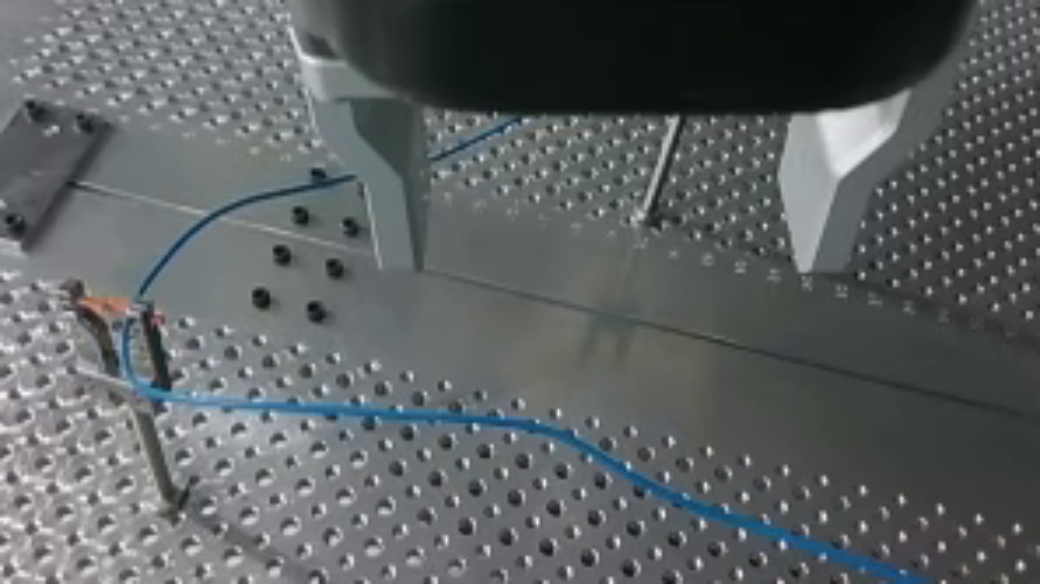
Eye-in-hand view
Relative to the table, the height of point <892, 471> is 0 millimeters.
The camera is 493 millimeters above the table.
